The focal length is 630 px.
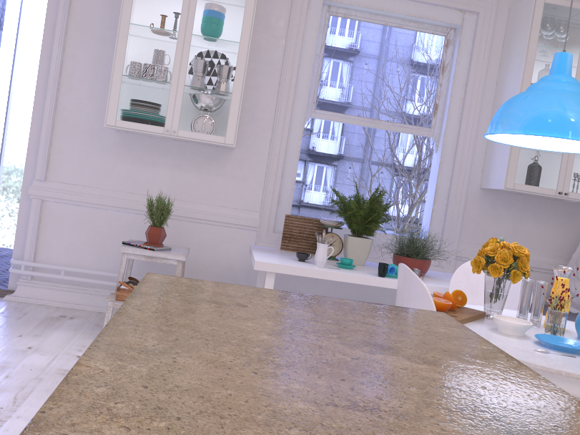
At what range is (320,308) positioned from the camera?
4.06 ft

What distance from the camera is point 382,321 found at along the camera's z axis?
1200 millimetres

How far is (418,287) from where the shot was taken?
7.13ft

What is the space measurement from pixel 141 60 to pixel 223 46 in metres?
0.52

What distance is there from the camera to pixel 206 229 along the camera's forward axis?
174 inches

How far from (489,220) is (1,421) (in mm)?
3449

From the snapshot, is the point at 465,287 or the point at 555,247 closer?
the point at 465,287

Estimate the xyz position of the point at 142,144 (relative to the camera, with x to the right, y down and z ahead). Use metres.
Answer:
(-1.01, -0.50, 4.34)

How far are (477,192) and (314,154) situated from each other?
344 cm

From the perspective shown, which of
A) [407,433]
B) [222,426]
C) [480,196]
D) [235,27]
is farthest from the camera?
[480,196]

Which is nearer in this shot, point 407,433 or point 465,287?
point 407,433

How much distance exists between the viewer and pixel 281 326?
40.7 inches

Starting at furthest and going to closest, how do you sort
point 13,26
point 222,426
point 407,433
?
point 13,26, point 407,433, point 222,426

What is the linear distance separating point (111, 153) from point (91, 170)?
0.59 feet

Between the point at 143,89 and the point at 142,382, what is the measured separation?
11.4 feet

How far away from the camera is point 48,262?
4.34 m

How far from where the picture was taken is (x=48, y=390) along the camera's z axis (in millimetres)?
2826

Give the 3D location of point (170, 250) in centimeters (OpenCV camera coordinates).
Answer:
(-75, 20, 398)

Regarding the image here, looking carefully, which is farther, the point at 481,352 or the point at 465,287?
the point at 465,287

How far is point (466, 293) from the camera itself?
133 inches

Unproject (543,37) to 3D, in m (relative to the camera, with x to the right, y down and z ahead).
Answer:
(1.67, -1.19, 4.16)

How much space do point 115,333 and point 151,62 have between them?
10.9 ft

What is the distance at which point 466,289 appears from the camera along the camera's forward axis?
11.1 ft
